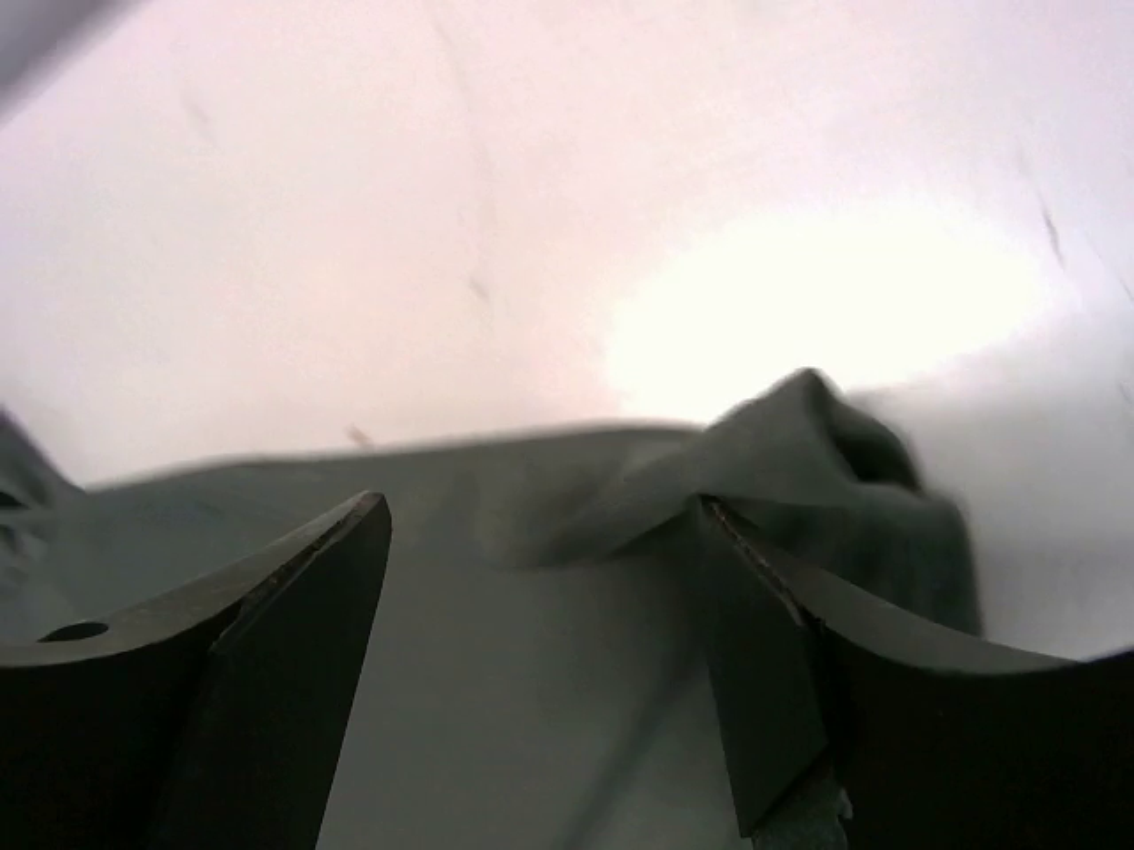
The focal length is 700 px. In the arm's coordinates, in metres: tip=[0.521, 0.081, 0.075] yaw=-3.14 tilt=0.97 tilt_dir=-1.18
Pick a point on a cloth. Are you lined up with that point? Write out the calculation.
Cloth: at (534, 703)
Spot straight below the gripper: (626, 494)
Offset right in the image: about -0.037 m
Offset up in the image: about -0.070 m
Image right, in the arm's axes = (cos(yaw), sin(yaw)) = (cos(-3.14), sin(-3.14)) = (-1.000, -0.002)
Image up, in the arm's axes = (-sin(yaw), cos(yaw)) = (0.002, -1.000)
Move = offset right * image right + offset up * image up = -0.037 * (-1.000, -0.002) + (-0.070) * (0.002, -1.000) = (0.037, 0.070) m
Target = tip + move = (0.521, 0.081) + (0.037, 0.070) = (0.558, 0.151) m
Distance to move = sqrt(0.037^2 + 0.070^2) = 0.079 m
Lined up (within 0.02 m)? 0.079 >= 0.02, so no
